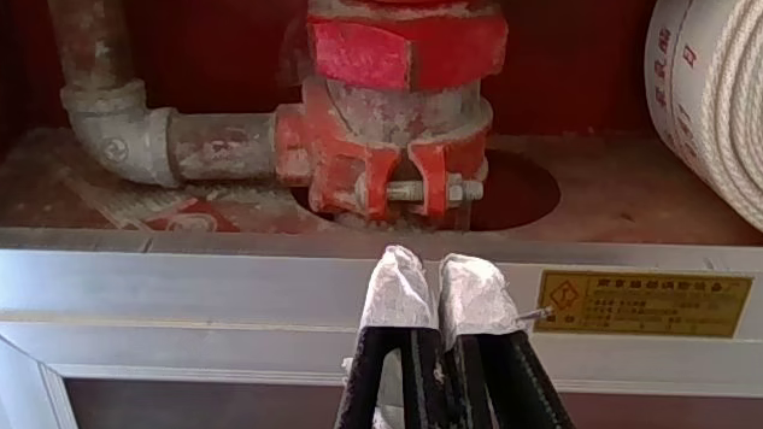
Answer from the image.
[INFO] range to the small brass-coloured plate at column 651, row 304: 35 centimeters
